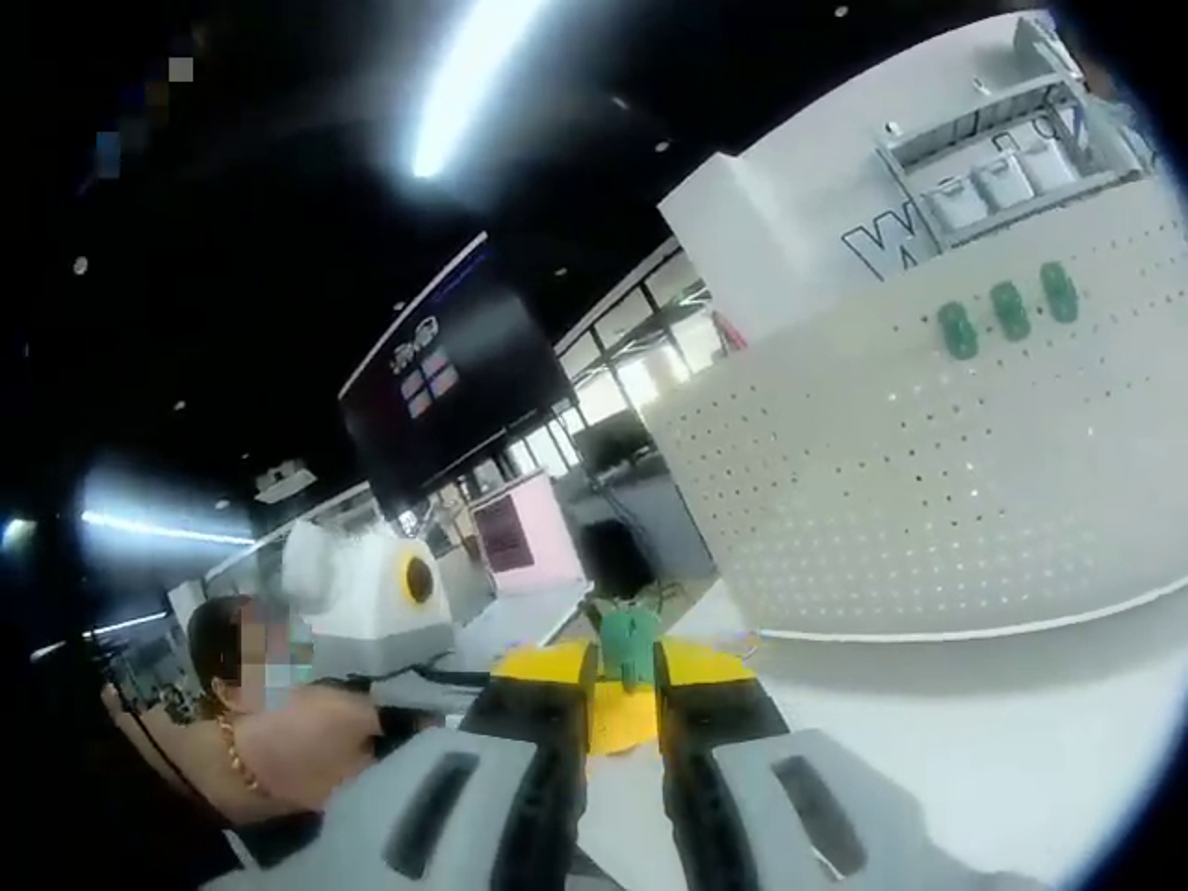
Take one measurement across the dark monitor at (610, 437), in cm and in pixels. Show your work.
Physical span ≈ 38.0 cm
Edges: (602, 420), (623, 461)
Apparent span = sqrt((623 - 602)^2 + (461 - 420)^2) = 46 px
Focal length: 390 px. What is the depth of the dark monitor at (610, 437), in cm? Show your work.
Distance from the camera = focal length * physical span / apparent span = 390 * 38.0 / 46 = 322.2 cm
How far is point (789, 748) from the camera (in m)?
0.061
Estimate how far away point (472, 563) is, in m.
4.075
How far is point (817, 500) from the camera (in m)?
0.361
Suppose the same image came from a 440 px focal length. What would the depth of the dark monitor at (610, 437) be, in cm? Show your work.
Distance from the camera = focal length * physical span / apparent span = 440 * 38.0 / 46 = 363.5 cm
